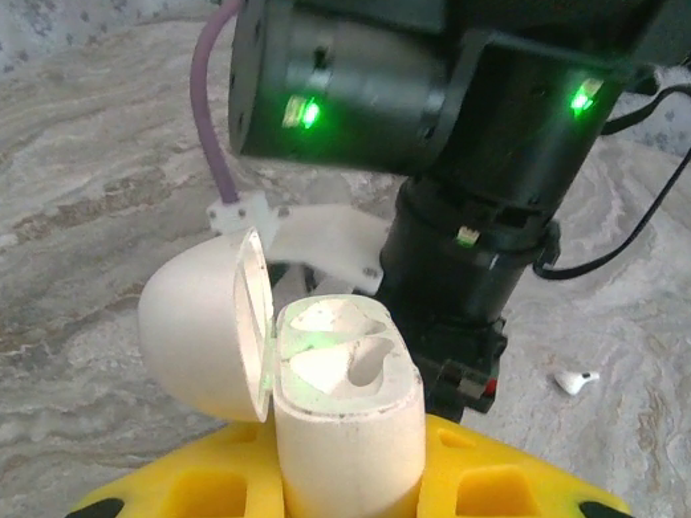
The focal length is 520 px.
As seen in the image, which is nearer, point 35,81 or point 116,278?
point 116,278

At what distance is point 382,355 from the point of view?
0.254 ft

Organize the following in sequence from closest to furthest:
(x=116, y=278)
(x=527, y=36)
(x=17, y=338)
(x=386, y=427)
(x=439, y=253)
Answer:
(x=386, y=427), (x=527, y=36), (x=439, y=253), (x=17, y=338), (x=116, y=278)

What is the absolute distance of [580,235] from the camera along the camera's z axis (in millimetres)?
454

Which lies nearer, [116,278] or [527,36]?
[527,36]

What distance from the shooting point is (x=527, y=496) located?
0.212ft

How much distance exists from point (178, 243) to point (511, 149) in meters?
0.267

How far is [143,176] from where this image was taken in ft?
1.374

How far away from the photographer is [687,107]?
0.636 metres

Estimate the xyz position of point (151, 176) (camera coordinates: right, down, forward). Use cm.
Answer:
(-15.7, -6.7, 42.1)

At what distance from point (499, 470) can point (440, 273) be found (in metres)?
0.131

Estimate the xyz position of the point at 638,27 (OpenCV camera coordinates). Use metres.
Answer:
(0.073, -0.058, 0.128)

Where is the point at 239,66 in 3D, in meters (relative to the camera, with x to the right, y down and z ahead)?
(-0.032, -0.057, 0.154)

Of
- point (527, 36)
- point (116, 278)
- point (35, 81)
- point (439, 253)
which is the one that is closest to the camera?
point (527, 36)

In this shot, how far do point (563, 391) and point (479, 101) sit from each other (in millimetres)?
230

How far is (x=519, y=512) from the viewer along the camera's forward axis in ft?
0.219

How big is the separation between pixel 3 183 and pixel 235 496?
41.1cm

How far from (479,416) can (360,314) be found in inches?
9.62

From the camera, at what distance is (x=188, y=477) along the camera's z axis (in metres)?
0.068

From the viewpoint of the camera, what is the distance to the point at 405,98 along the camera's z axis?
0.143m

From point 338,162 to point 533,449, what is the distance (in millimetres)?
224

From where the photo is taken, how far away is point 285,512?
6.4cm

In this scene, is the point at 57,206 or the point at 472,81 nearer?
the point at 472,81
